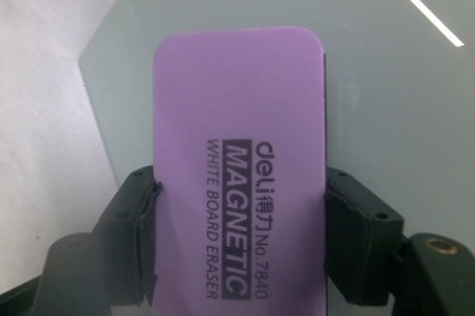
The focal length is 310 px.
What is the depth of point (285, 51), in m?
0.086
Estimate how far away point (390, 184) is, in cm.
10.6
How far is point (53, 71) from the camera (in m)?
0.205
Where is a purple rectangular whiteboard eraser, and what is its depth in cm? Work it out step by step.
Pixel: (240, 81)
Edge pixels: (162, 183), (323, 183)
Apparent span = 323 - 162 = 161 px
True span ≈ 4.6 cm
Depth = focal length × true span / apparent span = 310 × 4.6 / 161 = 8.9 cm
